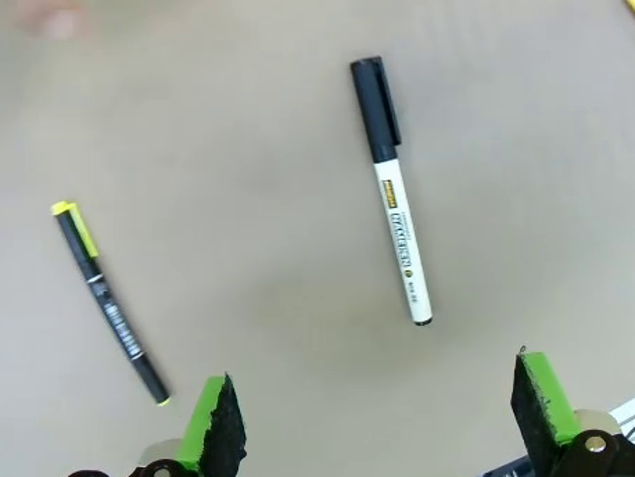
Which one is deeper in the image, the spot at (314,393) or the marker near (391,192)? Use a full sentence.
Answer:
For the marker near (391,192) versus the spot at (314,393), the deeper object is the spot at (314,393).
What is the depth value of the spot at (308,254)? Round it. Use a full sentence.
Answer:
The camera sees the spot at (308,254) at a depth of 26cm.
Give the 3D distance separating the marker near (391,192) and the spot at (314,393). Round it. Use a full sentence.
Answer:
The real-world distance between the marker near (391,192) and the spot at (314,393) is approximately 12cm.
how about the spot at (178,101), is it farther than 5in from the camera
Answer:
Yes
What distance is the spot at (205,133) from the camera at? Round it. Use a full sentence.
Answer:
The spot at (205,133) has a depth from the camera of 25cm.
